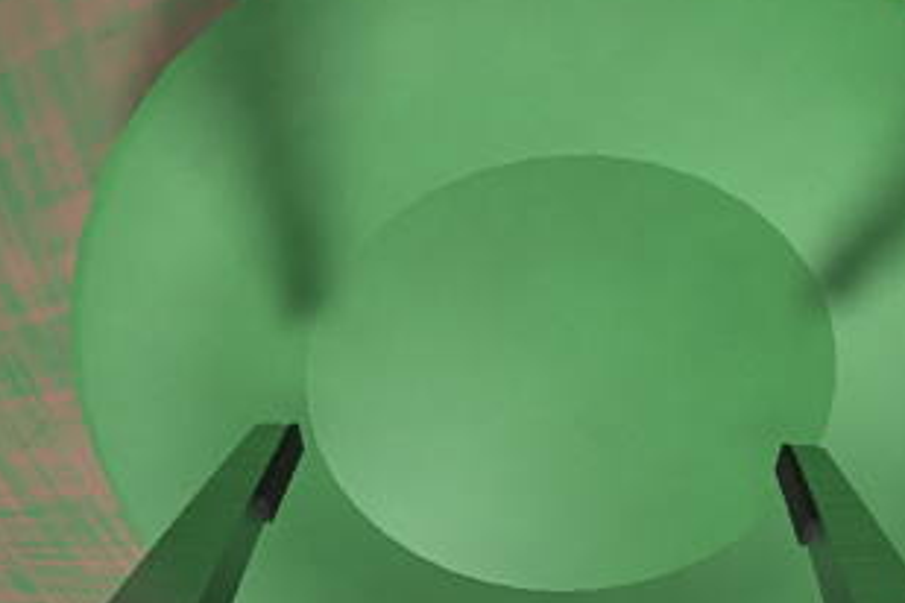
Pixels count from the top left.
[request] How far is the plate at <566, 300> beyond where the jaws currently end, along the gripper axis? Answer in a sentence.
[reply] The forward offset of the plate at <566, 300> from the gripper's fingertips along the gripper's pointing direction is 0.7in.
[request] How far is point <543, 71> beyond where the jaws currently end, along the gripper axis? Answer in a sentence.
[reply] The forward offset of point <543, 71> from the gripper's fingertips along the gripper's pointing direction is 0.4in.
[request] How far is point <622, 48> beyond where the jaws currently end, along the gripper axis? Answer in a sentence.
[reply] The forward offset of point <622, 48> from the gripper's fingertips along the gripper's pointing direction is 0.3in.
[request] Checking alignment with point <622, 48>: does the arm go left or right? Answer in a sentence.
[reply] The side of the gripper that point <622, 48> is on is the right.
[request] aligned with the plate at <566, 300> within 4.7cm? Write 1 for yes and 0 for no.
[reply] 1
